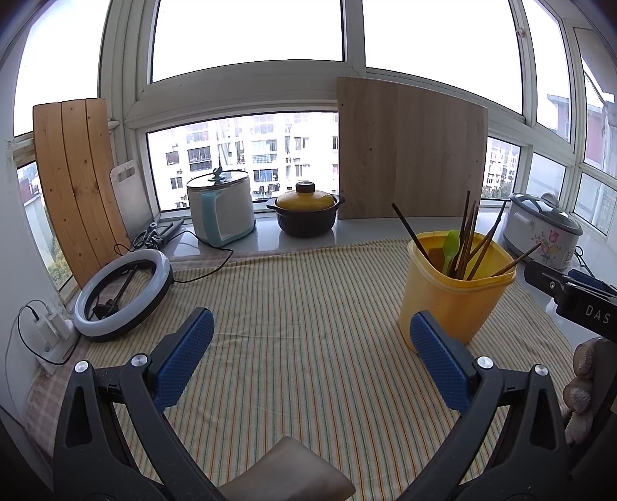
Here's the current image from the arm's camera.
the bare striped cloth seen at x=293, y=308 depth value = 14 in.
pixel x=215, y=387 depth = 9 in.
depth to pixel x=372, y=313 = 14 in.
